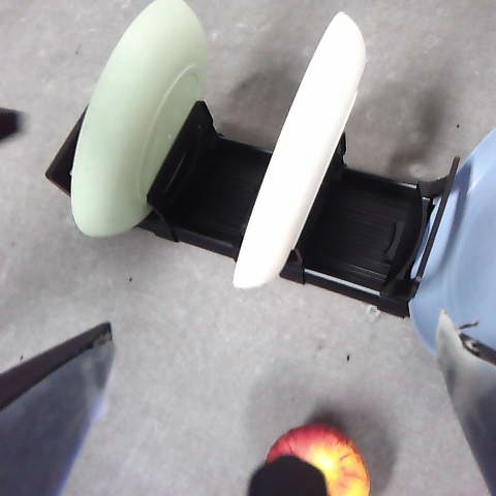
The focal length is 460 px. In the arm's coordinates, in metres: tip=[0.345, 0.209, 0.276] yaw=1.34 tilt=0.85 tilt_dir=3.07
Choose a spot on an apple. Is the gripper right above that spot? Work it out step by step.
Apple: pixel (335, 456)
Spot straight below the gripper: (335, 428)
Error right in the picture ≈ 0.003 m
Error up in the picture ≈ -0.023 m
Picture right, in the arm's axes = (cos(yaw), sin(yaw)) = (cos(1.34), sin(1.34)) = (0.229, 0.973)
Picture up, in the arm's axes = (-sin(yaw), cos(yaw)) = (-0.973, 0.229)
Move = error right × picture right + error up × picture up = 0.003 × (0.229, 0.973) + (-0.023) × (-0.973, 0.229) = (0.023, -0.002) m
Target = tip + move = (0.345, 0.209) + (0.023, -0.002) = (0.368, 0.207) m
Length of the move = √(0.023² + (-0.002)²) = 0.023 m
Lined up (within 0.02 m)? 0.023 ≥ 0.02, so no
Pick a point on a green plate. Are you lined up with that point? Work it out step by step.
Green plate: pixel (137, 114)
Spot straight below the gripper: (335, 428)
Error right in the picture ≈ -0.113 m
Error up in the picture ≈ 0.179 m
Picture right, in the arm's axes = (cos(yaw), sin(yaw)) = (cos(1.34), sin(1.34)) = (0.229, 0.973)
Picture up, in the arm's axes = (-sin(yaw), cos(yaw)) = (-0.973, 0.229)
Move = error right × picture right + error up × picture up = -0.113 × (0.229, 0.973) + 0.179 × (-0.973, 0.229) = (-0.200, -0.069) m
Target = tip + move = (0.345, 0.209) + (-0.200, -0.069) = (0.145, 0.140) m
Length of the move = √((-0.200)² + (-0.069)²) = 0.212 m
Lined up (within 0.02 m)? 0.212 ≥ 0.02, so no
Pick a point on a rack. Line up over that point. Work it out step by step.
Rack: pixel (220, 195)
Spot straight below the gripper: (335, 428)
Error right in the picture ≈ -0.100 m
Error up in the picture ≈ 0.206 m
Picture right, in the arm's axes = (cos(yaw), sin(yaw)) = (cos(1.34), sin(1.34)) = (0.229, 0.973)
Picture up, in the arm's axes = (-sin(yaw), cos(yaw)) = (-0.973, 0.229)
Move = error right × picture right + error up × picture up = -0.100 × (0.229, 0.973) + 0.206 × (-0.973, 0.229) = (-0.223, -0.050) m
Target = tip + move = (0.345, 0.209) + (-0.223, -0.050) = (0.122, 0.159) m
Length of the move = √((-0.223)² + (-0.050)²) = 0.229 m
Already lined up (within 0.02 m)? 0.229 ≥ 0.02, so no
